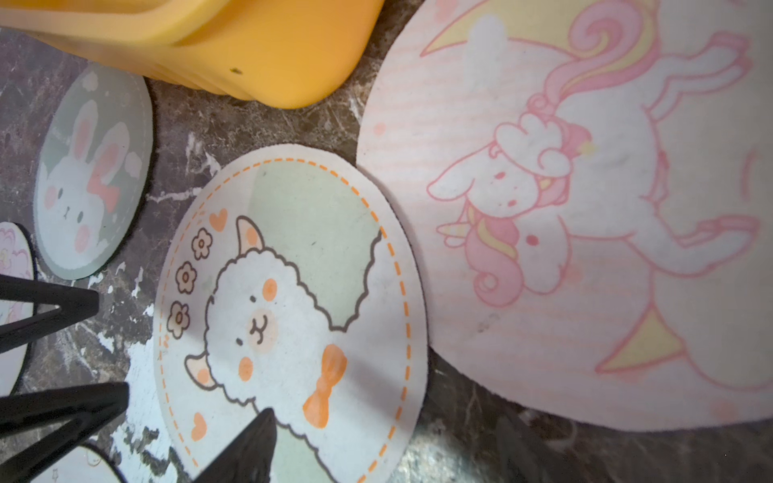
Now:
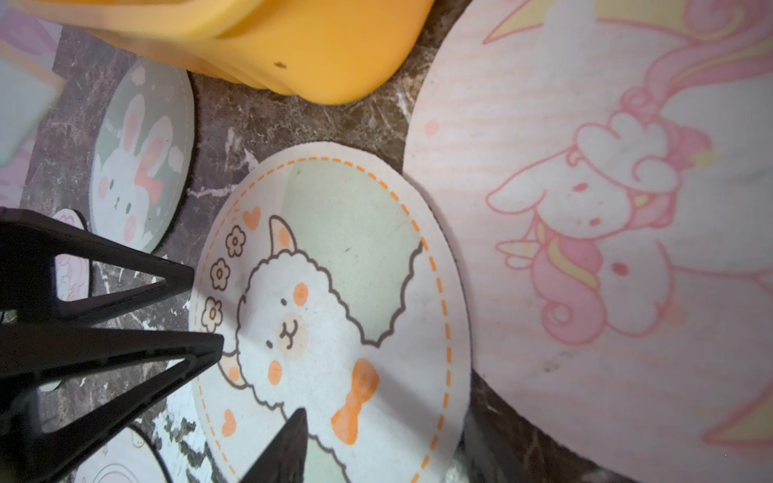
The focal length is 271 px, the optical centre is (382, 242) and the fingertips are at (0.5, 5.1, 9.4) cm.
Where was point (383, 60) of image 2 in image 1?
[336, 68]
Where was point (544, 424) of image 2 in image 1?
[479, 377]
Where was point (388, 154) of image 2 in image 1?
[344, 153]
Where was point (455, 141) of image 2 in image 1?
[400, 140]
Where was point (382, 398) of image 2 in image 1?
[350, 379]
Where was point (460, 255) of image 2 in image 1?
[414, 240]
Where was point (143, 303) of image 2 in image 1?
[98, 314]
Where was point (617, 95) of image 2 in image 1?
[524, 99]
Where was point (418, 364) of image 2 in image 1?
[382, 342]
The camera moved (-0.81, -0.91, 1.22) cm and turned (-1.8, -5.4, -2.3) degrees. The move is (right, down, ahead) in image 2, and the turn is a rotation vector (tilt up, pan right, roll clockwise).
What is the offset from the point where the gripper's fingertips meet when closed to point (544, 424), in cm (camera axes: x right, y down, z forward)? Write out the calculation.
In image 1: (479, 377)
Lens distortion: small
Without the rotation = (479, 377) rotated by (1.8, 5.4, 2.3) degrees = (502, 376)
Shift in y = 376 − 424 = -48 px
Pixels from centre = 376 − 242 = 134 px
Depth = (focal length × move down − pixels from centre × move ahead) ÷ shift = (271 × (-0.91) − 134 × 1.22) ÷ (-48) = (-246.61 − 163.48) ÷ (-48) = -410.09 ÷ (-48) = 8.5 cm
Right of the camera ≈ 5.1 cm
Down from the camera ≈ 5.4 cm
From the fingertips = (right, down, depth) − fingertips = (5.1, 5.4, 8.5) − (0.5, 5.1, 9.4) = (4.6, 0.3, -0.9) cm
Is that point where the fingertips would close? maybe
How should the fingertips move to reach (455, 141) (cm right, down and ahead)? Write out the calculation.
In image 1: (400, 140)
Lens distortion: small
Without the rotation = (400, 140) rotated by (1.8, 5.4, 2.3) degrees = (431, 130)
Shift in x = 431 − 455 = -24 px
Pixels from centre = 431 − 382 = 49 px
Depth = (focal length × move right − pixels from centre × move ahead) ÷ shift = (271 × (-0.81) − 49 × 1.22) ÷ (-24) = (-219.51 − 59.78) ÷ (-24) = -279.29 ÷ (-24) = 11.6 cm
Right of the camera ≈ 3.1 cm
Down from the camera ≈ -4.0 cm
From the fingertips = (right, down, depth) − fingertips = (3.1, -4.0, 11.6) − (0.5, 5.1, 9.4) = (2.6, -9.1, 2.2) cm
Is that point where the fingertips would close? no
